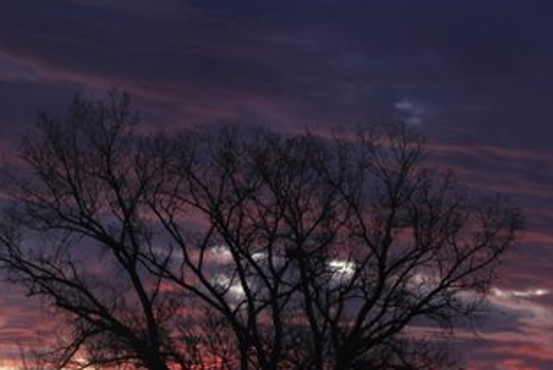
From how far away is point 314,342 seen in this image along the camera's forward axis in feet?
117

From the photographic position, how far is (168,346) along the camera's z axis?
3517 centimetres

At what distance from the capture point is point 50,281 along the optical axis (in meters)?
35.3

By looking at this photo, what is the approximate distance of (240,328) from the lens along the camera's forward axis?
116 ft

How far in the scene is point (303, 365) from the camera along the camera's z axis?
34477 millimetres

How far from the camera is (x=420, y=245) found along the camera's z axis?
116 feet

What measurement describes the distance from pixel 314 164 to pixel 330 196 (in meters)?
1.09

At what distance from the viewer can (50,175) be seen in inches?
1406

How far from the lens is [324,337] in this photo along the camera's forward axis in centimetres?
3551

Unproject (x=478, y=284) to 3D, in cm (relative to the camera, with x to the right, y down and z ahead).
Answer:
(587, 290, 3508)

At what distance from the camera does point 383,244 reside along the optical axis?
35.8 m

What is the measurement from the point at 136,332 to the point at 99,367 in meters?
1.59

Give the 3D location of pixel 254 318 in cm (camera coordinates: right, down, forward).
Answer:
(-64, 389, 3566)

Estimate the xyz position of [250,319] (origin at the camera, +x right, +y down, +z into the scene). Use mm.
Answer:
(-742, 3938, 35669)

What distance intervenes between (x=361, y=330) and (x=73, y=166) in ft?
31.4
